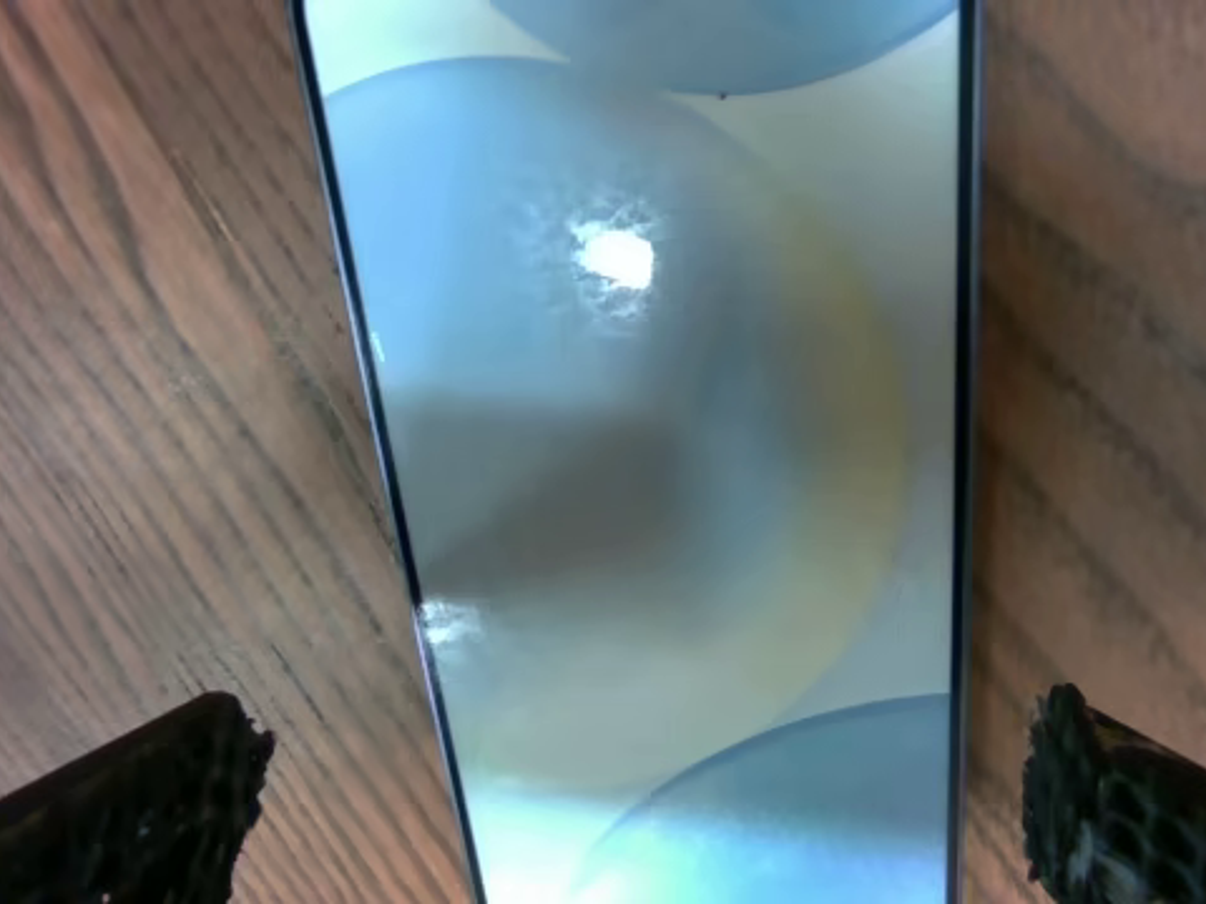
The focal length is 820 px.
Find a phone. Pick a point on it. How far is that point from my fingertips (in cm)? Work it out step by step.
Where the fingertips would meet: at (645, 742), depth: about 9.5 cm
Phone: at (651, 453), depth: about 11.1 cm
Forward = object depth - fingertip depth = 11.1 - 9.5 = 1.6 cm
Right of the fingertips: about 0.1 cm
Down from the fingertips: about -3.4 cm
Straight-line distance = sqrt(forward^2 + right^2 + down^2) = sqrt(1.6^2 + 0.1^2 + (-3.4)^2) = 3.8 cm
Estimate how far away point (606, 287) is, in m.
0.104
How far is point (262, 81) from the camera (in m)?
0.105
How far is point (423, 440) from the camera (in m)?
0.113
